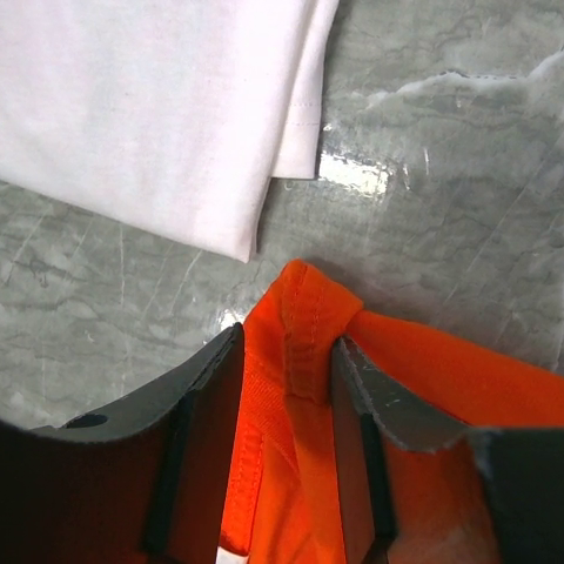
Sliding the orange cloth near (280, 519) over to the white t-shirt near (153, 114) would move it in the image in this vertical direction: up.
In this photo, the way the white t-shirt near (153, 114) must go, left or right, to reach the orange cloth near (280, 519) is right.
